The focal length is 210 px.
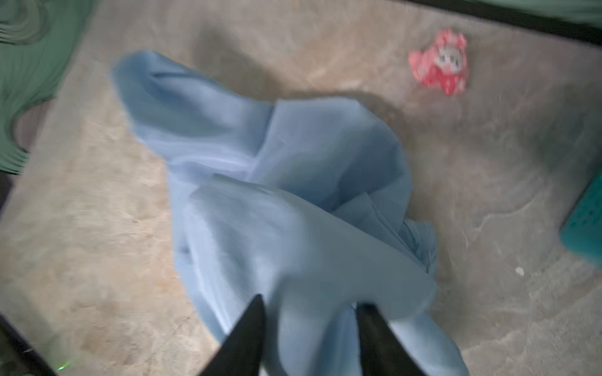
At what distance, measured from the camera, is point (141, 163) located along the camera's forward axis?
0.356m

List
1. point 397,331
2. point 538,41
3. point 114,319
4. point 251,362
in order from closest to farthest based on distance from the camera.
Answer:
point 251,362
point 397,331
point 538,41
point 114,319

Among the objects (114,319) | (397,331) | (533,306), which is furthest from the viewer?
(114,319)

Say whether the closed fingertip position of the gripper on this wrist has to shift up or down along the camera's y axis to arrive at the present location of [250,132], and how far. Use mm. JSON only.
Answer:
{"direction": "up", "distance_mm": 110}

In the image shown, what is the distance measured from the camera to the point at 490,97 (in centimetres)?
25.4

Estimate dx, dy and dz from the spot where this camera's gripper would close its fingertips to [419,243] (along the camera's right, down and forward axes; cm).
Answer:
(12.8, 1.1, 14.6)

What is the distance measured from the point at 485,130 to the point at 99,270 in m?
0.600

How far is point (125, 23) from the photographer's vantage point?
405mm

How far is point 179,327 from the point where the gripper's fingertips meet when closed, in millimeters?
319

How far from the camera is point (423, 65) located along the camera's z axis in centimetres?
24.2

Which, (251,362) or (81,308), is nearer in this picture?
(251,362)

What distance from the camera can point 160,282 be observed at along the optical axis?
32.3 cm

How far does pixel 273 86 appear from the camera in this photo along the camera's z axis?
31.9 cm

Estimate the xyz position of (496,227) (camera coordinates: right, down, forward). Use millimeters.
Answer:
(211, 44, 238)

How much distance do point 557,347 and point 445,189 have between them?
0.593 feet

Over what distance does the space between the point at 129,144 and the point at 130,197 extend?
3.45 inches

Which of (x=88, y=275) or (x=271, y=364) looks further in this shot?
(x=88, y=275)

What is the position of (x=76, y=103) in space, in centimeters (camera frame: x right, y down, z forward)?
(-44.7, -14.7, 40.8)

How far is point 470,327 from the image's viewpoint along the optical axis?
233 millimetres

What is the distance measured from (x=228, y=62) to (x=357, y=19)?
0.678ft

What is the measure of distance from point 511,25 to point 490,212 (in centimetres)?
22.6

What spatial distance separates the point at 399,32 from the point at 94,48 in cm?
56.4

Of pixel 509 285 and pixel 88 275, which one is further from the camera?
pixel 88 275

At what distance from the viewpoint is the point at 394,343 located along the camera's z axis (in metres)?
0.067

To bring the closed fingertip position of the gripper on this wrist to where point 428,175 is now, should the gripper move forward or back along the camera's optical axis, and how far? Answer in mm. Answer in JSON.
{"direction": "forward", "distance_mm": 165}

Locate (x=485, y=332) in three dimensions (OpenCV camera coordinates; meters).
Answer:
(0.193, 0.150, 0.229)

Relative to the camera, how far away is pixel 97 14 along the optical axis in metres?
0.425
